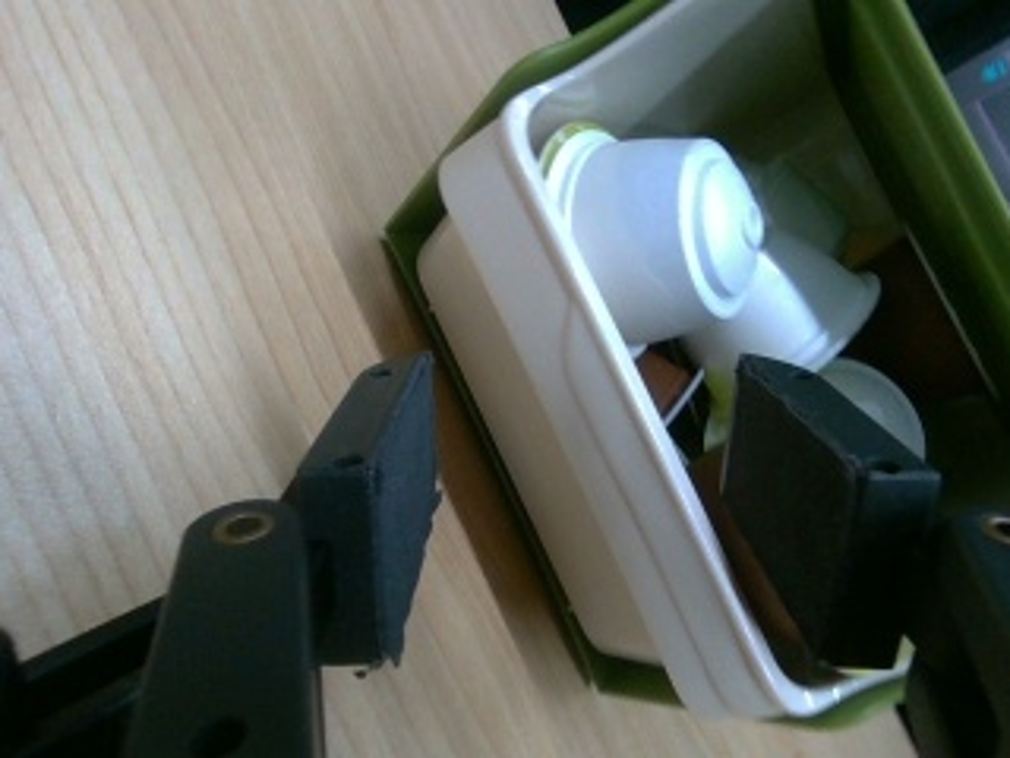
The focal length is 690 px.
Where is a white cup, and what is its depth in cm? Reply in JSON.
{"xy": [651, 197], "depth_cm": 13.4}
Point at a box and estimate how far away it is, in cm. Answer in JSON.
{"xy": [806, 80], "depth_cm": 17.4}
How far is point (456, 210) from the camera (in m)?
0.140
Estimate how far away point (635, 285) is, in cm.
13.8
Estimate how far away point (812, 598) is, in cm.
7.8
